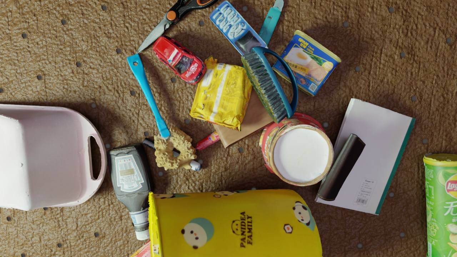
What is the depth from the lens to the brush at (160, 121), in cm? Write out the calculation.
Edges: (128, 56), (193, 170)
True size across the view: about 25.8 cm
Apparent size = sqrt((193 - 128)^2 + (170 - 56)^2) = 131 px
Focal length: about 330 px
Distance from the camera = focal length * true size / apparent size = 330 * 25.8 / 131 = 65.0 cm
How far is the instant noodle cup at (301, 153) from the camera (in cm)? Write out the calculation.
Edges: (261, 148), (333, 148)
True size across the view: about 13.5 cm
Apparent size = 333 - 261 = 72 px
Distance from the camera = focal length * true size / apparent size = 330 * 13.5 / 72 = 61.9 cm
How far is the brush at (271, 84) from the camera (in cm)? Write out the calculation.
Edges: (253, 47), (292, 116)
True size across the view: about 14.0 cm
Apparent size = sqrt((292 - 253)^2 + (116 - 47)^2) = 79 px
Distance from the camera = focal length * true size / apparent size = 330 * 14.0 / 79 = 58.5 cm
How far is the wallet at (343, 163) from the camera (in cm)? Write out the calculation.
Edges: (358, 137), (323, 199)
True size across the view: about 12.7 cm
Apparent size = sqrt((358 - 323)^2 + (199 - 137)^2) = 71 px
Distance from the camera = focal length * true size / apparent size = 330 * 12.7 / 71 = 59.0 cm
